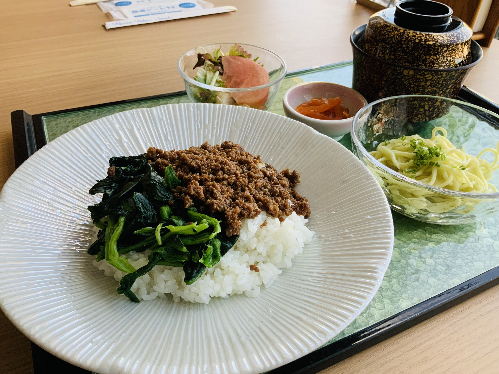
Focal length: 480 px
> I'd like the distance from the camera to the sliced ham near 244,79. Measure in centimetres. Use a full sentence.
From the lens, the sliced ham near 244,79 is about 48.2 centimetres away.
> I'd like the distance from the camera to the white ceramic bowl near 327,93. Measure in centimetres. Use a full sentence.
From the lens, the white ceramic bowl near 327,93 is about 49.4 centimetres away.
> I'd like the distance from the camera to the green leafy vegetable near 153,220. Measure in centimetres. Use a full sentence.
From the lens, the green leafy vegetable near 153,220 is about 34.1 centimetres away.
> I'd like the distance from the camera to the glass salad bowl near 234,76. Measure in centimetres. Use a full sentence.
From the lens, the glass salad bowl near 234,76 is about 48.6 centimetres away.
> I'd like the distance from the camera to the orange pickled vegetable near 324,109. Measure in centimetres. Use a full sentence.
From the lens, the orange pickled vegetable near 324,109 is about 46.9 centimetres away.
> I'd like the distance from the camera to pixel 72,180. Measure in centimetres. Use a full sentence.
From the lens, pixel 72,180 is about 37.7 centimetres away.
